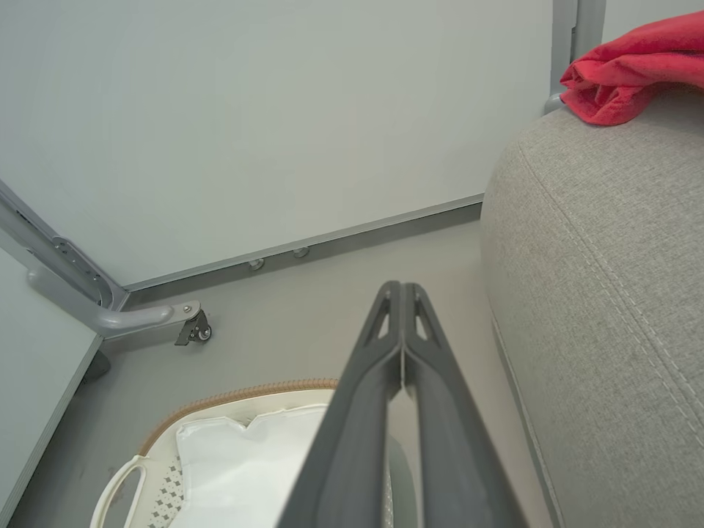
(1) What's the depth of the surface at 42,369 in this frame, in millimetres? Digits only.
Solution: 630
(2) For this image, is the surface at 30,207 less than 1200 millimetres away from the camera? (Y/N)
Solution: Y
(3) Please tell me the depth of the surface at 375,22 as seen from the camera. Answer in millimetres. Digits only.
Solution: 498
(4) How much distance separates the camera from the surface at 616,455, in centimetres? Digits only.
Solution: 17.5
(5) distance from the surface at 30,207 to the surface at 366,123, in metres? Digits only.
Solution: 0.639
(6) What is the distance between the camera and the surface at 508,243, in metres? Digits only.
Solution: 0.307
